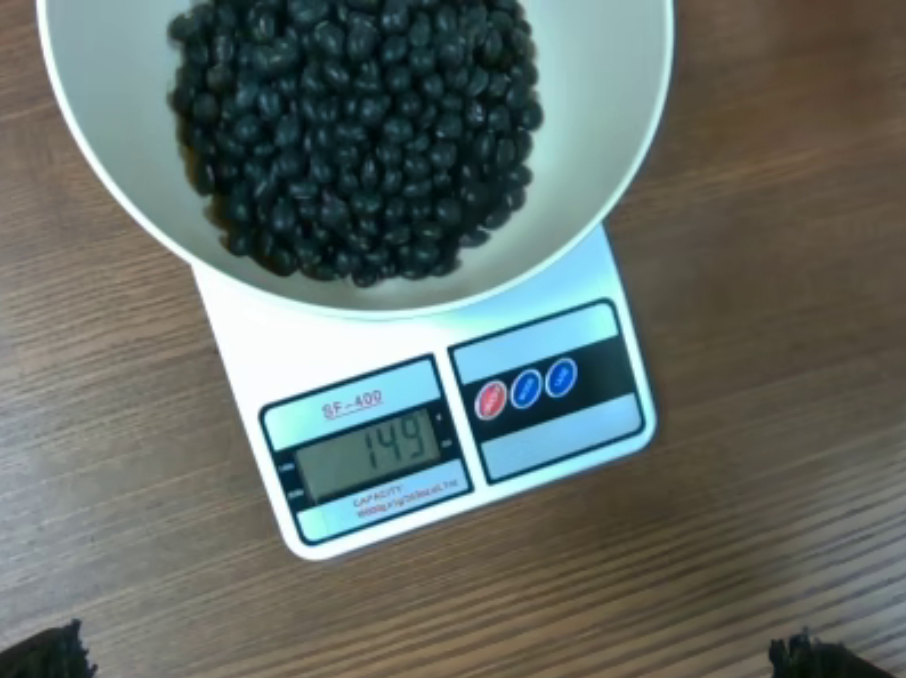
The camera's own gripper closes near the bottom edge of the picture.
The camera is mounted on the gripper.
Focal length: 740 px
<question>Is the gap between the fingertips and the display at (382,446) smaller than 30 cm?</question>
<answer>Yes</answer>
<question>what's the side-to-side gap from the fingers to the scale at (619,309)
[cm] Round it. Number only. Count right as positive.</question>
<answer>+7</answer>
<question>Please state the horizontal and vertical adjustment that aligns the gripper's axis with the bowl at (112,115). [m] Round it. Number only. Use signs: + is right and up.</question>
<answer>[-0.09, +0.06]</answer>
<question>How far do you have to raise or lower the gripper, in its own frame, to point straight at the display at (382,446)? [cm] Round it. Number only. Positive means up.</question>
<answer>-6</answer>
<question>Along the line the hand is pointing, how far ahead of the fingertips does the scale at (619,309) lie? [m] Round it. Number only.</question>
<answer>0.21</answer>
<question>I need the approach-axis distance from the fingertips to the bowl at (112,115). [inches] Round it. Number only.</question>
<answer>6</answer>
